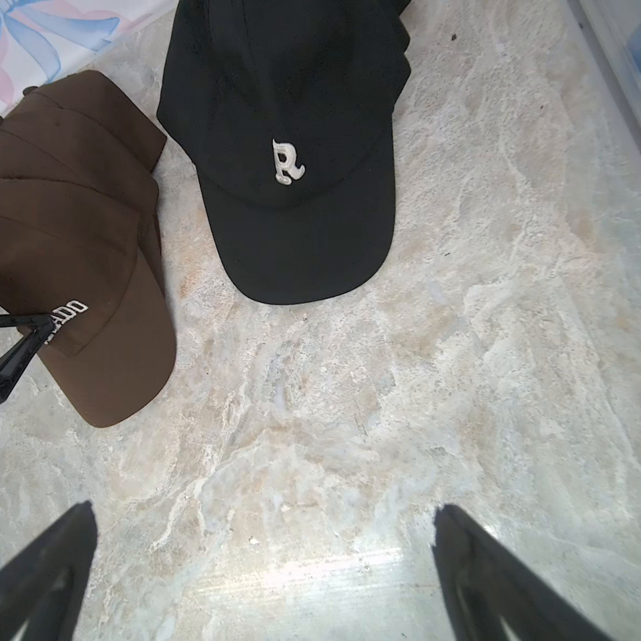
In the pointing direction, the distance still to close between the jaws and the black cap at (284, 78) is 217 mm.
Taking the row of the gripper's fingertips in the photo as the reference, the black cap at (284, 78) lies above it.
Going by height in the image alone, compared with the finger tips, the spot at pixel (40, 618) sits lower.
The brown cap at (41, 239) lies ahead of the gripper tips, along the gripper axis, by 217 mm.
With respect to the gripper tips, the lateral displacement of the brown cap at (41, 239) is 182 mm to the left.
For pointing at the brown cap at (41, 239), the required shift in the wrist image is up.
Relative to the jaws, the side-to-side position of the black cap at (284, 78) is 7 mm to the right.
